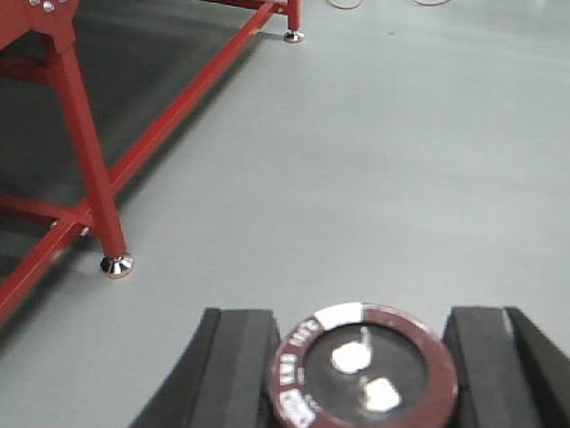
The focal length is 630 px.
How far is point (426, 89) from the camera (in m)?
2.28
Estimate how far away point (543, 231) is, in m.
1.76
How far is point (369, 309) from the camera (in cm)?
11.2
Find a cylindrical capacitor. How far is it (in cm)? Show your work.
Position in the image: (362, 379)
Opposite edges: (274, 406), (455, 406)
Size in pixels = 455 - 274 = 181 px
True size ≈ 2.8 cm
Distance = focal length · true size / size in pixels = 630 · 2.8 / 181 = 9.7 cm
